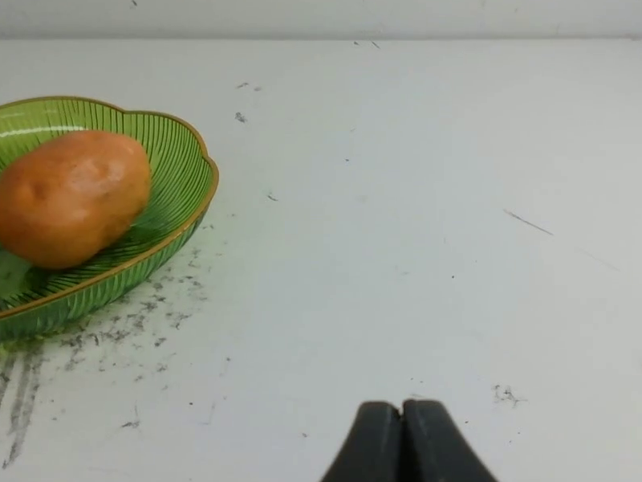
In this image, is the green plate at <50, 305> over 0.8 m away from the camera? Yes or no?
No.

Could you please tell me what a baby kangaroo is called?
A joey

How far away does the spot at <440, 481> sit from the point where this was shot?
Around 0.086 m.

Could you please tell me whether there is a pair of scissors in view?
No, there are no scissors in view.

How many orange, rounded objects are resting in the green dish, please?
There is one orange, rounded object in the green dish.

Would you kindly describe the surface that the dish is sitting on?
A white, scuffed surface

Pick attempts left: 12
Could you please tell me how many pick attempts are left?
There are 12 pick attempts left.

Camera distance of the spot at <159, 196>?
Around 0.463 m.

